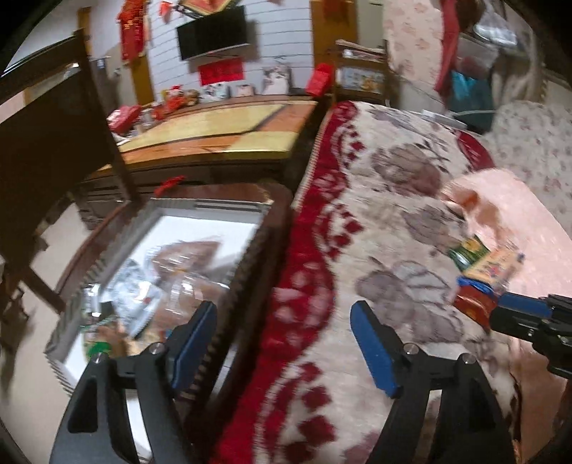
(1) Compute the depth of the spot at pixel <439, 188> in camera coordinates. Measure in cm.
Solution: It's about 38.1 cm away.
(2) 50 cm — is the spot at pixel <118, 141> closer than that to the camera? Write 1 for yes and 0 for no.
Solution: 0
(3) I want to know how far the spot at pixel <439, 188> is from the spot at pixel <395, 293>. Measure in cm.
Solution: It comes to 32.1 cm.
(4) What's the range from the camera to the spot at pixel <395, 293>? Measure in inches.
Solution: Its depth is about 8.8 in.
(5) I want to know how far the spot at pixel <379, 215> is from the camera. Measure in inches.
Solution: 12.8 in or so.
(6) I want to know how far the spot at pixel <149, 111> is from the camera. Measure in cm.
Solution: 108.0 cm.
